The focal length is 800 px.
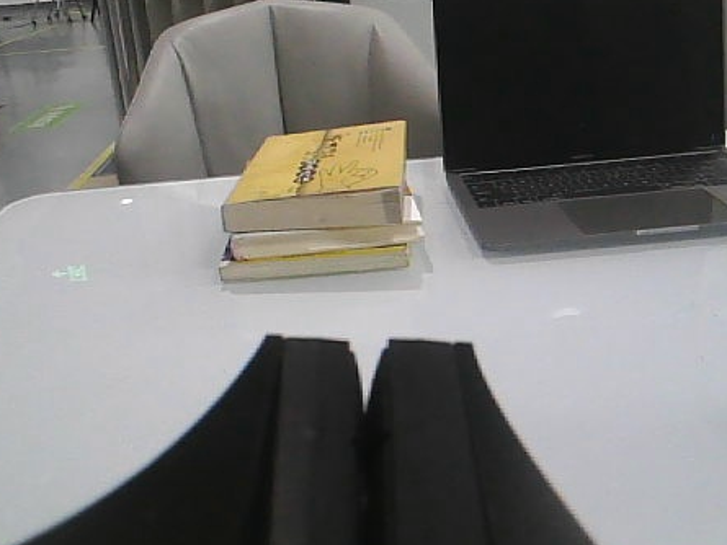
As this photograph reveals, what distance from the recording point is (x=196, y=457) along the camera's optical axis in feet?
0.283

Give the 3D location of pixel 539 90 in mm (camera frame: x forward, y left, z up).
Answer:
(824, -184, 190)

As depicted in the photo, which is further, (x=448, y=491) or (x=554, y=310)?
(x=554, y=310)

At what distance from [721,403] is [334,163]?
1.241 ft

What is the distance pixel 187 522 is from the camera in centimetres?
7.4

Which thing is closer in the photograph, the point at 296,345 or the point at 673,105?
the point at 296,345

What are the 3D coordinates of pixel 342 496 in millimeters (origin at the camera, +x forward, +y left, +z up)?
(86, 2, -23)

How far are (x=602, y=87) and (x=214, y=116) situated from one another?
56.7cm

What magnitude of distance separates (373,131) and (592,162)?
0.778ft

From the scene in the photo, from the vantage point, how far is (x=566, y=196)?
744 millimetres

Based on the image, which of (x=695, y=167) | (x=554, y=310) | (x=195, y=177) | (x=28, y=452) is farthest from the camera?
(x=195, y=177)

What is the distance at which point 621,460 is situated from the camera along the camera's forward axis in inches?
16.24

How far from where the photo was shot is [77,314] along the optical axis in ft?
2.055

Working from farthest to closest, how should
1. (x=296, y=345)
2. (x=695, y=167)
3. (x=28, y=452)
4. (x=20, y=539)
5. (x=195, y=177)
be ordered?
1. (x=195, y=177)
2. (x=695, y=167)
3. (x=28, y=452)
4. (x=20, y=539)
5. (x=296, y=345)

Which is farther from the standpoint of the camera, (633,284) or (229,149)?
(229,149)

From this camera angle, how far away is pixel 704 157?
81.9 cm

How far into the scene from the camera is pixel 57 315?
24.65 inches

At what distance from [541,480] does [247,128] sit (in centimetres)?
113.0

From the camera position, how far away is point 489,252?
2.178 feet

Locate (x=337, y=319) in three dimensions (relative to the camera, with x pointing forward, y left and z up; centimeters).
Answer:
(58.0, 1.9, -3.3)

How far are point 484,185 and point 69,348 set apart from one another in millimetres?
421

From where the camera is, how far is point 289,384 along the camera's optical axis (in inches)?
4.15

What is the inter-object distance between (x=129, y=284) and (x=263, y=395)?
597 millimetres
